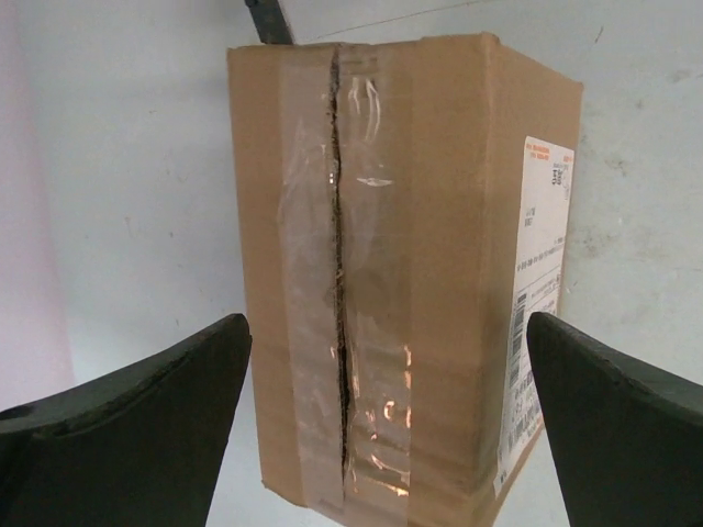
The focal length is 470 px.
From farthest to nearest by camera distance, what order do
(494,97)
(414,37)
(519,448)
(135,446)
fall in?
(414,37), (519,448), (494,97), (135,446)

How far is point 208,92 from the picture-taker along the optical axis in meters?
0.365

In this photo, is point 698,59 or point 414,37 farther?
point 414,37

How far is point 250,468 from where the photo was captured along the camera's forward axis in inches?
17.01

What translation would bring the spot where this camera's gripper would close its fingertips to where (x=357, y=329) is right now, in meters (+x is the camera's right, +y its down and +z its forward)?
(-0.010, 0.003, -0.001)

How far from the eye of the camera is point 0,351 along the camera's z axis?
0.577 meters

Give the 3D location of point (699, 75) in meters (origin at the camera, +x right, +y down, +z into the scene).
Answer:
(0.142, -0.077, 0.178)

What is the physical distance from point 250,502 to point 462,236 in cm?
41.3

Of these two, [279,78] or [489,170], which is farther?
[279,78]

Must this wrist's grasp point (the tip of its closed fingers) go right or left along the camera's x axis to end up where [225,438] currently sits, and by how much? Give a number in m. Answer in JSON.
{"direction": "left", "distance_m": 0.045}

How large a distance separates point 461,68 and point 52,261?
2.051ft

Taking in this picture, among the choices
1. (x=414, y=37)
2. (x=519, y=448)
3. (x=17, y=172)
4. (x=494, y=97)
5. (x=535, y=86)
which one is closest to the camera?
(x=494, y=97)

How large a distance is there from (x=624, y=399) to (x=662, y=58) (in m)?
0.171

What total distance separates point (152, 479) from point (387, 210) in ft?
0.275

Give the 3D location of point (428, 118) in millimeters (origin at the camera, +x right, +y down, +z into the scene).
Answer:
(20, -37, 120)

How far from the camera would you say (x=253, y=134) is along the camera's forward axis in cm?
15.8

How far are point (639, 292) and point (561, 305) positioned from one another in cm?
3.7

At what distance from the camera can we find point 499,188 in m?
0.121

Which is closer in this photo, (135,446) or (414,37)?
(135,446)

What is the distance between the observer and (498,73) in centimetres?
11.2

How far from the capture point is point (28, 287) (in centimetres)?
58.8

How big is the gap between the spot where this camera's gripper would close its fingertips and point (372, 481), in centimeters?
5.6

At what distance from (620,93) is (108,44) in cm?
42.8

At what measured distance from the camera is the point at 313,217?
0.492ft

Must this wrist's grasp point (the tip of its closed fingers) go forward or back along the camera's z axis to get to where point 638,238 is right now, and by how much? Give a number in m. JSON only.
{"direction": "forward", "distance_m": 0.054}

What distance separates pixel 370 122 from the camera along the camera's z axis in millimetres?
130

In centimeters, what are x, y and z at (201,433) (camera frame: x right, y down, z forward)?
(-3.5, 4.0, 11.5)
